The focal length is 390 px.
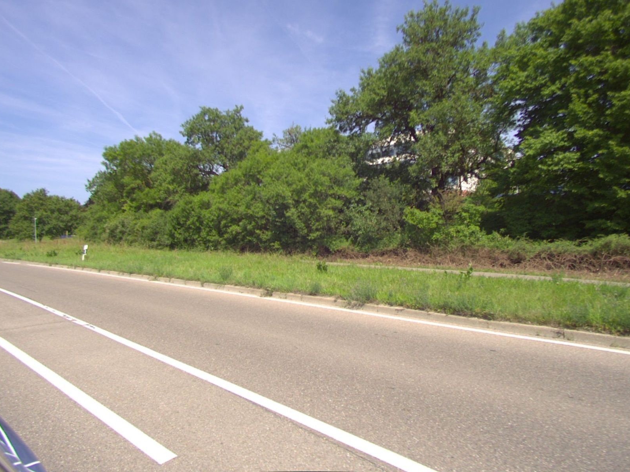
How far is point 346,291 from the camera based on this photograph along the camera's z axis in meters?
8.40

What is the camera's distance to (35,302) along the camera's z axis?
369 inches

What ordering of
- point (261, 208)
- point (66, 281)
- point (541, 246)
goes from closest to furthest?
1. point (541, 246)
2. point (66, 281)
3. point (261, 208)

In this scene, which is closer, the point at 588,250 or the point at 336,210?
the point at 588,250

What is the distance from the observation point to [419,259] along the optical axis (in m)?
14.7

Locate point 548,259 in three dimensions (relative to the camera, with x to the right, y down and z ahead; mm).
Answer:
(7205, 716, 12184)

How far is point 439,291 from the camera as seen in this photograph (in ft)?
24.7

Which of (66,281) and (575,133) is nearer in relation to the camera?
(575,133)

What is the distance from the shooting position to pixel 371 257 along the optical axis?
53.5ft

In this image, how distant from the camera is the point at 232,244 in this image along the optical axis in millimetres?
22686

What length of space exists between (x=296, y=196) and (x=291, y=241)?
7.70 feet

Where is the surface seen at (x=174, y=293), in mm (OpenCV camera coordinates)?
(-3735, 1486, 10414)

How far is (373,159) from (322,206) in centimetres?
521

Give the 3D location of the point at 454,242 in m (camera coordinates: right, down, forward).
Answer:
(5.14, 0.23, 14.53)

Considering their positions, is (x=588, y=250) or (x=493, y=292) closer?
(x=493, y=292)

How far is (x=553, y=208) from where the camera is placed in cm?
1310

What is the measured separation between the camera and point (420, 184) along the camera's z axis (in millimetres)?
19827

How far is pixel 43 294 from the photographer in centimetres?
1073

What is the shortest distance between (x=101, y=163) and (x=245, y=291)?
3803cm

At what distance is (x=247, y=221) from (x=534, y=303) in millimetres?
17557

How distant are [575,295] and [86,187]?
154 ft

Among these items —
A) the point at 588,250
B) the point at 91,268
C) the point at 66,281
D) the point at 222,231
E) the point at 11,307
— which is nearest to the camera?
the point at 11,307

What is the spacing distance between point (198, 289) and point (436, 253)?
28.6 ft
